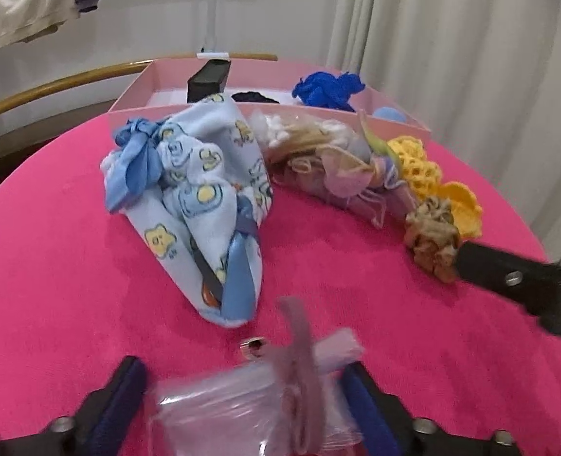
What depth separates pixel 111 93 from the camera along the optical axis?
118.7cm

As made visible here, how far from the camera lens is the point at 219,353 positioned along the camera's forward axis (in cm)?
11.7

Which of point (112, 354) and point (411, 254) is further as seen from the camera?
point (411, 254)

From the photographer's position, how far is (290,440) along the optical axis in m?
0.082

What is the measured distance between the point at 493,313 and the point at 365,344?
0.109m

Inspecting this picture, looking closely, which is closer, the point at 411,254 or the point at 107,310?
the point at 107,310

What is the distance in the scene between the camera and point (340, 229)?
191mm

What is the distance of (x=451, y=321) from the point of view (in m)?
0.150

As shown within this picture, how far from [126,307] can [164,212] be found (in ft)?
0.160

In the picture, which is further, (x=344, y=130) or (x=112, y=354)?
(x=344, y=130)

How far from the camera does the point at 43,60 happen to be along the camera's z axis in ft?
2.915

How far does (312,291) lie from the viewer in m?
0.150

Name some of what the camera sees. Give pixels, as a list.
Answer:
- clear plastic bag (242, 426)

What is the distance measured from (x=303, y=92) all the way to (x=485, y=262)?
12.39 inches

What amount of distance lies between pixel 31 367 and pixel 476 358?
23.0cm

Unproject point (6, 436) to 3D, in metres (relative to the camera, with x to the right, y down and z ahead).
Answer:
(-0.114, 0.082, 0.063)

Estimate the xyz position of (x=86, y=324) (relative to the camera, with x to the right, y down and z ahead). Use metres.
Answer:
(-0.089, 0.042, 0.114)

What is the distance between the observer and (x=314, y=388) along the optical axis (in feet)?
0.284
